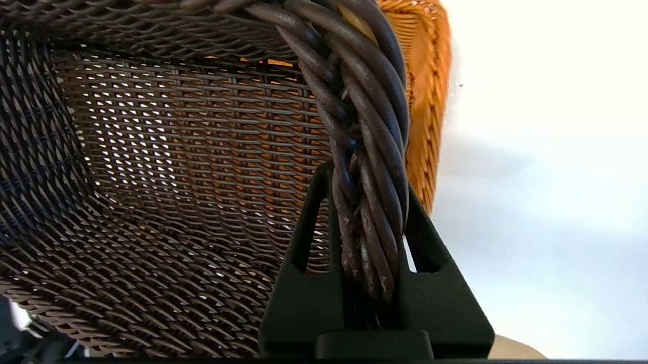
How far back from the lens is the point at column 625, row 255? ~28.4cm
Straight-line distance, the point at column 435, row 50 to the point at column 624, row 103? ~16.6cm
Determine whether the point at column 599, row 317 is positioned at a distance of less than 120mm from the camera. no
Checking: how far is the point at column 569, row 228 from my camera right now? ~29.9cm
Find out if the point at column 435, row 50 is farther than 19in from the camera no
